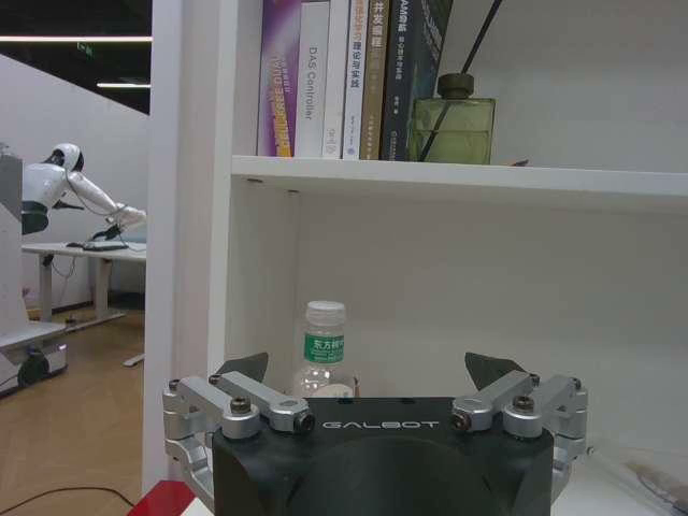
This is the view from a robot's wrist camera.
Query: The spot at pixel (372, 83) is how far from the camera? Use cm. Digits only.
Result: 42.6
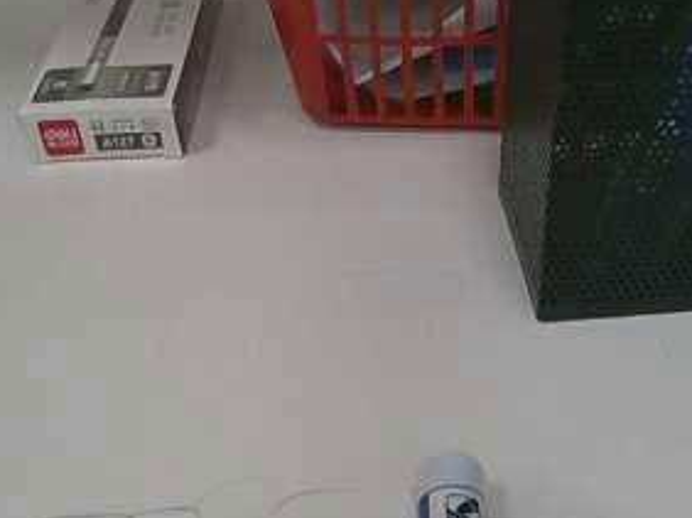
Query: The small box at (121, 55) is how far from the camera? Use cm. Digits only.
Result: 39.2
